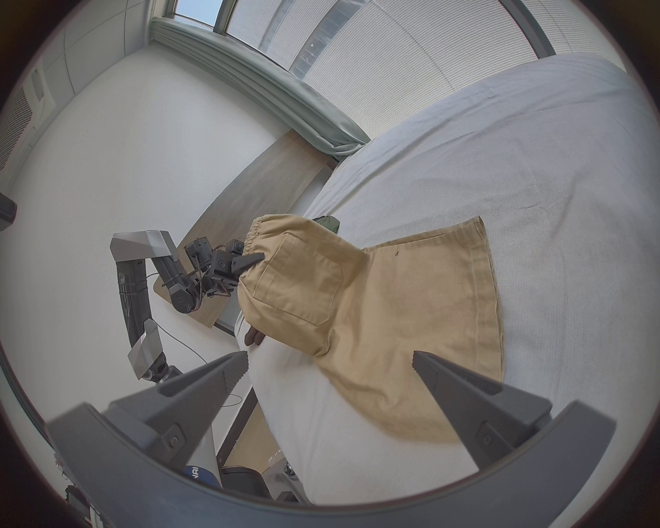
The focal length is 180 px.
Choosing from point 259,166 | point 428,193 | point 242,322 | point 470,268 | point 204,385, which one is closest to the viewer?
point 204,385

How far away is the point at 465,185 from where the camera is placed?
251mm

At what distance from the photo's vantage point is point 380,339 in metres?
0.232

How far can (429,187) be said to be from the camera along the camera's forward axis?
0.326m

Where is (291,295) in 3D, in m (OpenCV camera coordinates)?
(-0.062, 0.049, 0.281)

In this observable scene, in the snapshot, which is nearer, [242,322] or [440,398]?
[440,398]

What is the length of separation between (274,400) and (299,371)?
0.097 m

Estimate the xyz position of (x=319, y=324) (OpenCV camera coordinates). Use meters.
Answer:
(-0.017, 0.101, 0.292)

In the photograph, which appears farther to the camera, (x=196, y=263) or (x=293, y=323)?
(x=196, y=263)

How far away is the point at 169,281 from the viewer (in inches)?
12.11

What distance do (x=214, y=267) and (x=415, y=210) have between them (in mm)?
385

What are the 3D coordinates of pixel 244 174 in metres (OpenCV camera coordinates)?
(-0.538, -0.565, 0.984)

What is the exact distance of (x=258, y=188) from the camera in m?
1.023

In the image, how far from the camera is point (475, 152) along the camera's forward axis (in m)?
0.264

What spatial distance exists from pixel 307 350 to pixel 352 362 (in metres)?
0.083

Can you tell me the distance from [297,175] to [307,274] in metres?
1.089

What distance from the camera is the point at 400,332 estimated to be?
0.215 metres

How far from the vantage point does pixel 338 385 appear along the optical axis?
23.0cm

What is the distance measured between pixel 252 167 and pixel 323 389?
122.4 cm

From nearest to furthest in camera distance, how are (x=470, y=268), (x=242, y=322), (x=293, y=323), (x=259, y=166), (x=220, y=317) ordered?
(x=470, y=268), (x=293, y=323), (x=242, y=322), (x=220, y=317), (x=259, y=166)

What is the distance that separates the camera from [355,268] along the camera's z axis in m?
0.339

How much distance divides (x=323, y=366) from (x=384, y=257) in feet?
0.713
